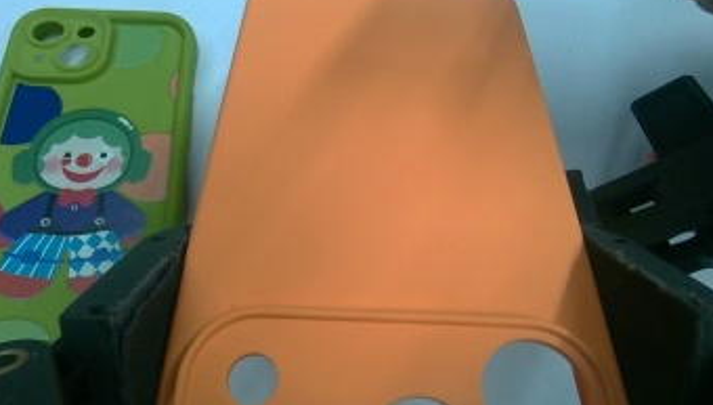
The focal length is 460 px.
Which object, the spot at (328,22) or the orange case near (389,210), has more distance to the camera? The spot at (328,22).
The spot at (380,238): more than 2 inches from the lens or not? Yep.
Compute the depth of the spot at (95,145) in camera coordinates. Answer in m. Estimated at 0.171 metres.
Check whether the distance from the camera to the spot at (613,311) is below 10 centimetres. Yep.
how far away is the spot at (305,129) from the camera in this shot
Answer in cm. About 9.0 centimetres.
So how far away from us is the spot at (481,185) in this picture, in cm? About 8.5 centimetres from the camera.
